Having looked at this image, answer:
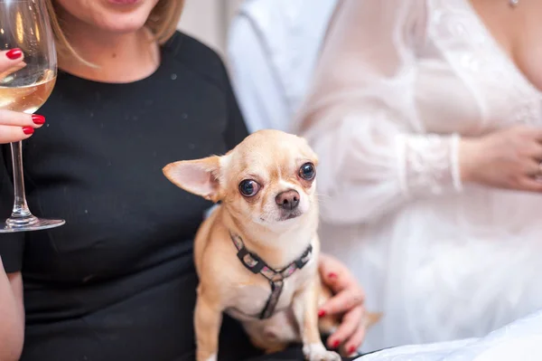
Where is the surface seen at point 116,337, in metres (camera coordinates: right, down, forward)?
(-0.20, 0.21, 0.80)

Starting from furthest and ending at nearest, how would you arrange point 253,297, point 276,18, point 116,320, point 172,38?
point 276,18 > point 172,38 > point 116,320 > point 253,297

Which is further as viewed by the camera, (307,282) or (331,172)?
(331,172)

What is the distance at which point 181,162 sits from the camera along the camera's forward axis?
0.61 metres

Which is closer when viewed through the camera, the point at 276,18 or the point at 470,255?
the point at 470,255

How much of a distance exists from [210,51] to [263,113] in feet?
1.18

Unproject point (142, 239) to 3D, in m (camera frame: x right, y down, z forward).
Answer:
(-0.17, 0.08, 0.82)

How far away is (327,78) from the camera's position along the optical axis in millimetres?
1077

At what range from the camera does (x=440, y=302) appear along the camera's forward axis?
985 millimetres

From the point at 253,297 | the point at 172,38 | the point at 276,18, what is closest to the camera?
the point at 253,297

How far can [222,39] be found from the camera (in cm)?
198

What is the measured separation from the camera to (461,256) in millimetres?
1014

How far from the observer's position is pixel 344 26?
1.07 metres

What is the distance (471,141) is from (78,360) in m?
0.69

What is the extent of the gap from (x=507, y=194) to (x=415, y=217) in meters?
0.16

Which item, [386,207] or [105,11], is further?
[386,207]

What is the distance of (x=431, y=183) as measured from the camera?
101 cm

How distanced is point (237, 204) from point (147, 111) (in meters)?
0.28

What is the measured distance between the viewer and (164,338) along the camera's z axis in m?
0.82

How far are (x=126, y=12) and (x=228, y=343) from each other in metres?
0.46

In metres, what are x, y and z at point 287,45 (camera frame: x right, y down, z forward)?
(0.04, -0.31, 1.37)

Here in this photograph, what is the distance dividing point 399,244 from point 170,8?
541 mm

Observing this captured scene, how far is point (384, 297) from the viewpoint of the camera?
3.38ft
